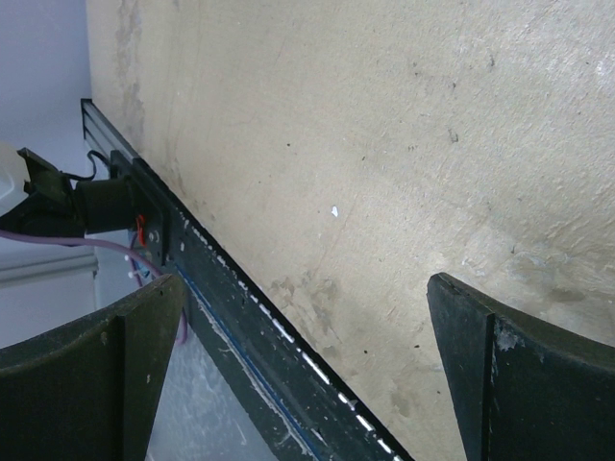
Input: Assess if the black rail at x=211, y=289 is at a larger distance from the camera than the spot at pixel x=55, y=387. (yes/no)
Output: yes
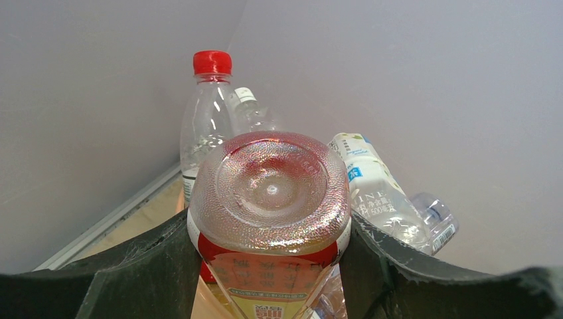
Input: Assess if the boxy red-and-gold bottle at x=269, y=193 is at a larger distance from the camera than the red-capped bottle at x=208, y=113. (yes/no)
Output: no
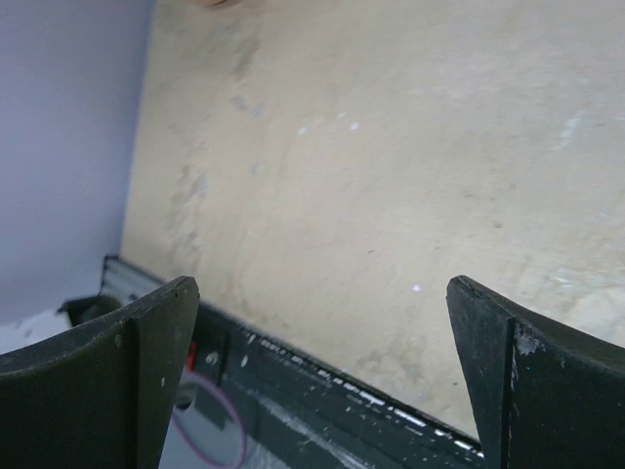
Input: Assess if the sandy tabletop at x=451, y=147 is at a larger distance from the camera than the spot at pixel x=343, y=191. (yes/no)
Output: no
